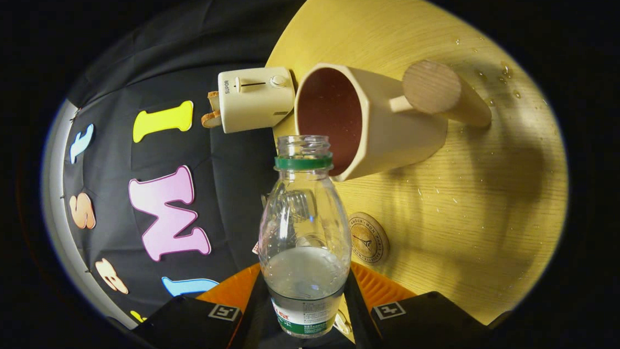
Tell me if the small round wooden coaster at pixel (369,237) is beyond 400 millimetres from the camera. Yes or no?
No.

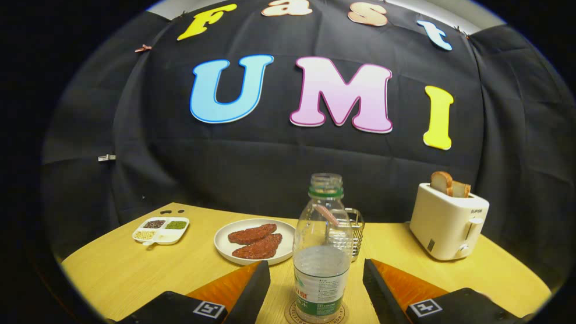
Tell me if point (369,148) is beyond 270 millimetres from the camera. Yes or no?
Yes.

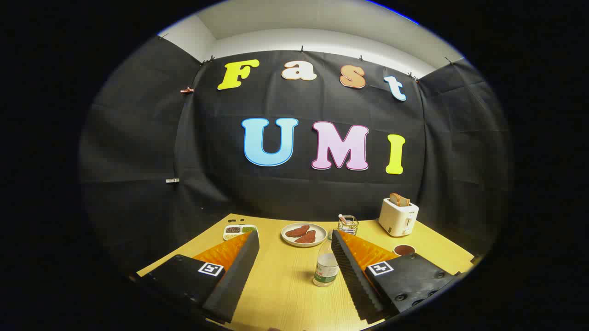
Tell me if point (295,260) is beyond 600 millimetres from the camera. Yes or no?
No.

